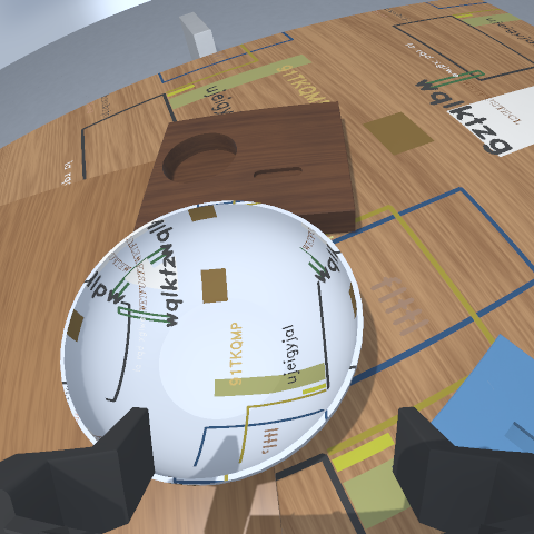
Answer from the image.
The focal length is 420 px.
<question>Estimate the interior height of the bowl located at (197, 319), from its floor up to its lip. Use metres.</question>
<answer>0.038</answer>
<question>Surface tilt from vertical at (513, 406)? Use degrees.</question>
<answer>90</answer>
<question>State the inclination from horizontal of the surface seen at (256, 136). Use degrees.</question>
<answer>0</answer>
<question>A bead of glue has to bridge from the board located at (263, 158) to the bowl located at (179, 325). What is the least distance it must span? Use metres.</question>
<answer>0.011</answer>
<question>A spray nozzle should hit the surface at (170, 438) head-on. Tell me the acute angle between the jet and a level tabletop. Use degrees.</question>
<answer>57</answer>
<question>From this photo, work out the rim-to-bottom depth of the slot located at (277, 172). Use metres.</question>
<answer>0.003</answer>
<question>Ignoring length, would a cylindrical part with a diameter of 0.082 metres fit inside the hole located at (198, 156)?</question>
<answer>no</answer>
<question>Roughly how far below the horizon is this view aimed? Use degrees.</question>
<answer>53</answer>
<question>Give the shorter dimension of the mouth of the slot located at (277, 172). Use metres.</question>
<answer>0.008</answer>
